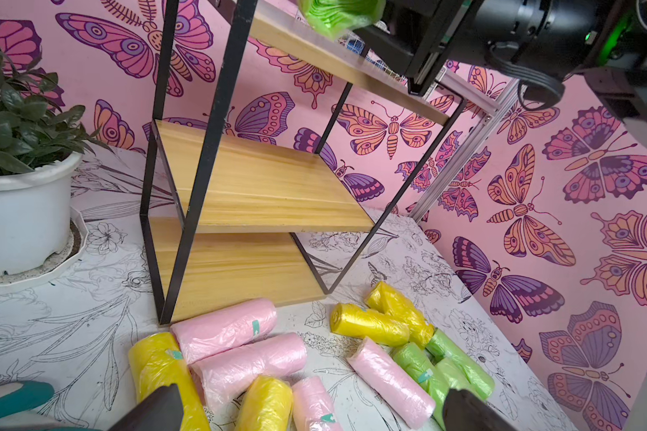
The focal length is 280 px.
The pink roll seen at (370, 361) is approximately 0.05 metres in width.
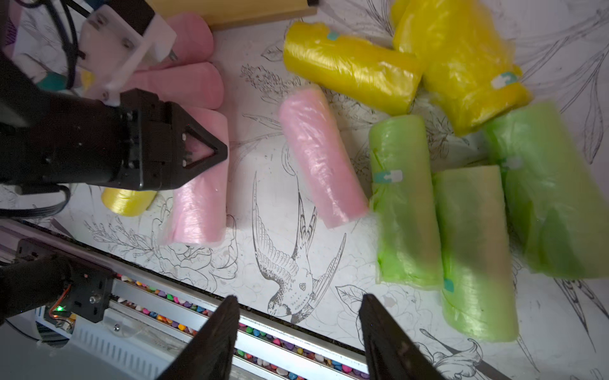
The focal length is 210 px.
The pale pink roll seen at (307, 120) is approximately 0.05 metres in width.
